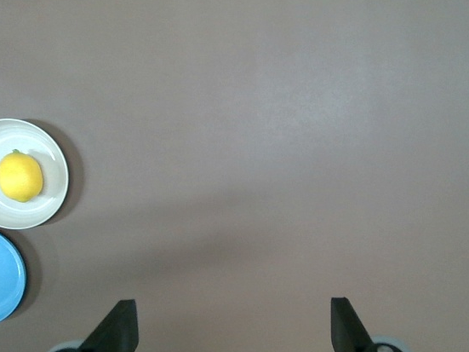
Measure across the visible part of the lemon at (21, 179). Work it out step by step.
True span ≈ 8.4 cm
Edge pixels: (8, 154), (31, 199)
Span in the image = √((31 - 8)² + (199 - 154)²) = 51 px
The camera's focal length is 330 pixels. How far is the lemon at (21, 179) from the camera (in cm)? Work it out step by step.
Distance from the camera = focal length × true span / span in the image = 330 × 8.4 / 51 = 54.4 cm
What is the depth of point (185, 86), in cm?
59.1
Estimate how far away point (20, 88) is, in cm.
59.4
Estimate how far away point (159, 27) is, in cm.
58.1
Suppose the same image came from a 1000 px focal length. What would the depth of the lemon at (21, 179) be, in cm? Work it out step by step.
Distance from the camera = focal length × true span / span in the image = 1000 × 8.4 / 51 = 164.7 cm
